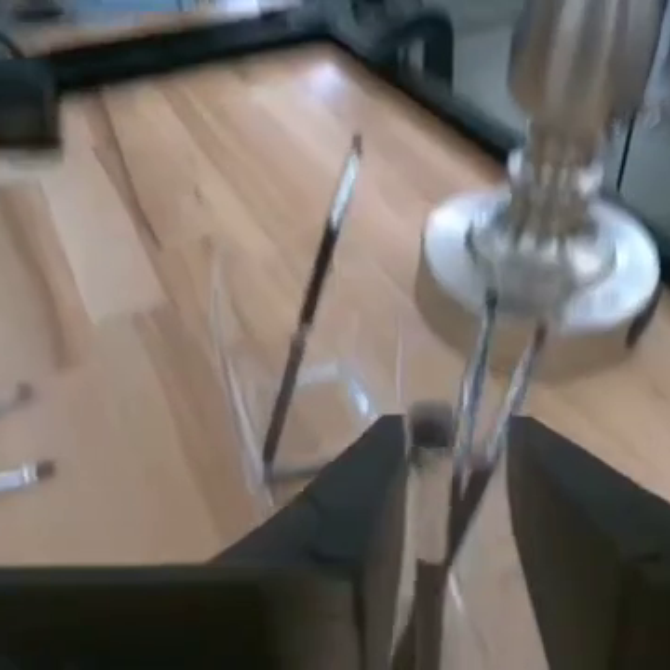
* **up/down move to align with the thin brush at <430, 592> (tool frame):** 114 mm down
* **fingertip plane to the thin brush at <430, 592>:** 84 mm
